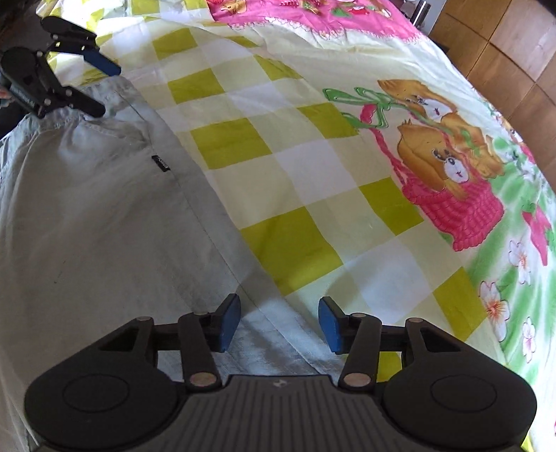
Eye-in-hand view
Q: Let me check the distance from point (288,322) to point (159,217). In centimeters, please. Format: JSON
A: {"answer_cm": 10.6}
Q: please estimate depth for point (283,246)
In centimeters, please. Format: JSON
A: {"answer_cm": 17.0}
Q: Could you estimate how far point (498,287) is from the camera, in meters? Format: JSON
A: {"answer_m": 0.188}
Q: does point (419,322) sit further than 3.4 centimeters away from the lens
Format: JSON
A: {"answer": true}
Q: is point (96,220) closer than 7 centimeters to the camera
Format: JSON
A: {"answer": false}
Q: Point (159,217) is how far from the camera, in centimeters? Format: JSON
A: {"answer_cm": 16.2}
